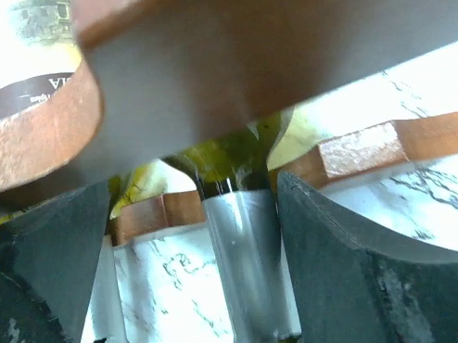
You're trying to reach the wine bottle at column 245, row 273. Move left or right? right
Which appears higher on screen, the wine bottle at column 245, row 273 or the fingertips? the fingertips
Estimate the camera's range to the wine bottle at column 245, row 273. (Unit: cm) 13 cm
